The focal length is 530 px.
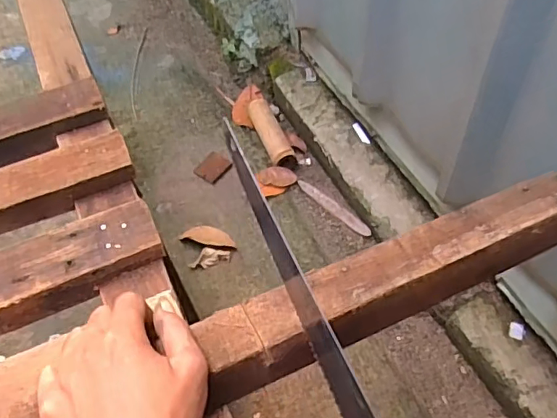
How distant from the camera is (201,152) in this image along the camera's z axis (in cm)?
113.7

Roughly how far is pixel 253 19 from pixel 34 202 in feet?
2.876

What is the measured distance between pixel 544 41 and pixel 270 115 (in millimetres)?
662

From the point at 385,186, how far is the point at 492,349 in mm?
333

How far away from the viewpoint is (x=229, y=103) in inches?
47.97

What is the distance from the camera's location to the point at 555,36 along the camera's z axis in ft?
1.763

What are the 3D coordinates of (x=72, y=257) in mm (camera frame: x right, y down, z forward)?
(-177, 42, 455)

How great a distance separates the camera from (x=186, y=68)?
1342mm

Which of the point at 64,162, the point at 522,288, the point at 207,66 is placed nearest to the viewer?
the point at 64,162

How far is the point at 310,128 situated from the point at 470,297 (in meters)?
0.453

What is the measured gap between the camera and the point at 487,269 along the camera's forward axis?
419 millimetres

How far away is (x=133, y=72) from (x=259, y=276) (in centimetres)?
68.3

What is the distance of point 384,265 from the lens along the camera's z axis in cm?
39.2

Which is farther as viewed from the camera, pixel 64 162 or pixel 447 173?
pixel 447 173

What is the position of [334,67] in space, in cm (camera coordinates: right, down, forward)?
(11.2, -28.3, 105.8)

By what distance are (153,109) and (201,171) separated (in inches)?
9.34

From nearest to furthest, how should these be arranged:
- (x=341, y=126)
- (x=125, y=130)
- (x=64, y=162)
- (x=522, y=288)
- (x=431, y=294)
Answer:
(x=431, y=294)
(x=64, y=162)
(x=522, y=288)
(x=341, y=126)
(x=125, y=130)

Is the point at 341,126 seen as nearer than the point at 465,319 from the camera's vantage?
No

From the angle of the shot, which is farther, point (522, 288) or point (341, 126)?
point (341, 126)

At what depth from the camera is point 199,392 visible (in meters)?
0.324

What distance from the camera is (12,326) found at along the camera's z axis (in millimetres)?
454

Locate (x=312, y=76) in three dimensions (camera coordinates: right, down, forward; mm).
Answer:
(73, -285, 1141)

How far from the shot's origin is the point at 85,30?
4.784ft
